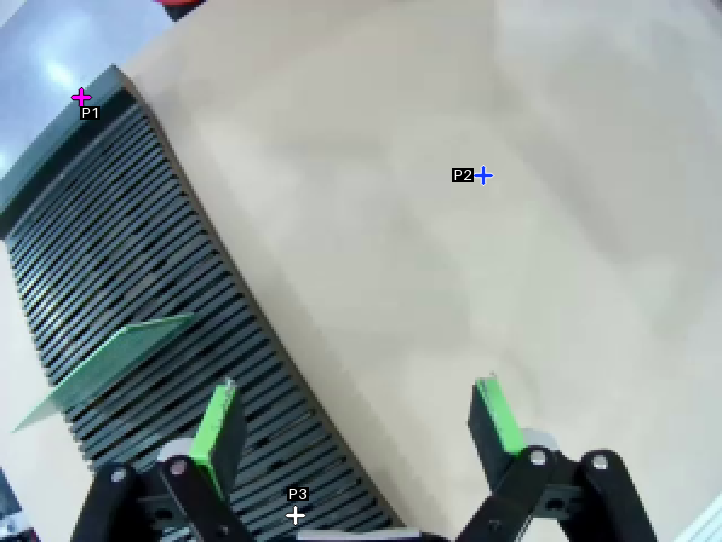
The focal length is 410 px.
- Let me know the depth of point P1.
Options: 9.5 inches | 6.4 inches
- 9.5 inches
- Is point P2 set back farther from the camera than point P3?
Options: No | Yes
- Yes
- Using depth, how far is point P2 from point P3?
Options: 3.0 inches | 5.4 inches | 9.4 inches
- 9.4 inches
